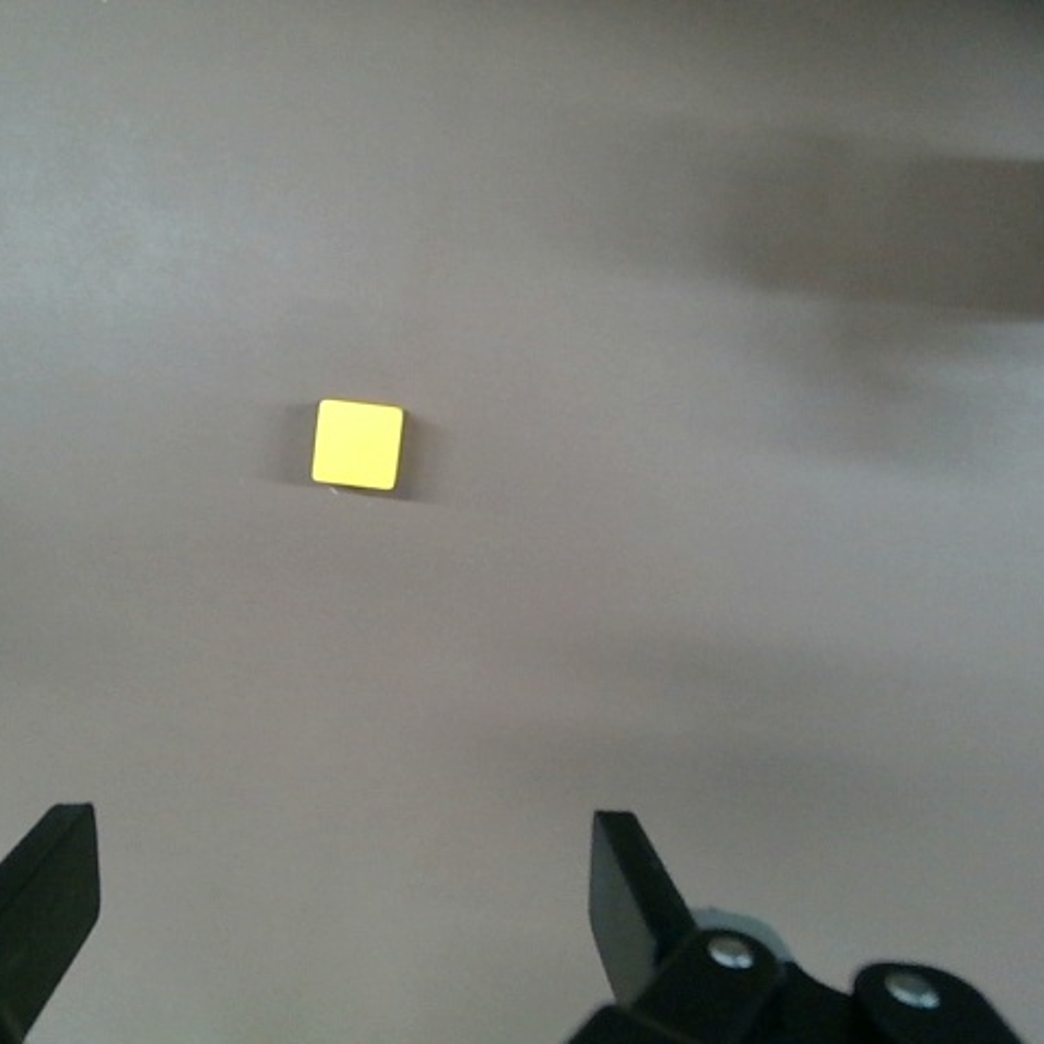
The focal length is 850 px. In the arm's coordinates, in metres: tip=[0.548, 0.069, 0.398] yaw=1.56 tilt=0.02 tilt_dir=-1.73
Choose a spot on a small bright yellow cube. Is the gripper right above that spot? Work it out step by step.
Small bright yellow cube: at (355, 433)
Spot straight below the gripper: (400, 547)
Offset right in the picture ≈ -0.025 m
Offset up in the picture ≈ 0.076 m
Picture right, in the arm's axes = (cos(yaw), sin(yaw)) = (cos(1.56), sin(1.56)) = (0.011, 1.000)
Picture up, in the arm's axes = (-sin(yaw), cos(yaw)) = (-1.000, 0.011)
Move = offset right · picture right + offset up · picture up = -0.025 · (0.011, 1.000) + 0.076 · (-1.000, 0.011) = (-0.076, -0.024) m
Target = tip + move = (0.548, 0.069) + (-0.076, -0.024) = (0.472, 0.045) m
Length of the move = √((-0.076)² + (-0.024)²) = 0.080 m
Lined up (within 0.02 m)? 0.080 ≥ 0.02, so no
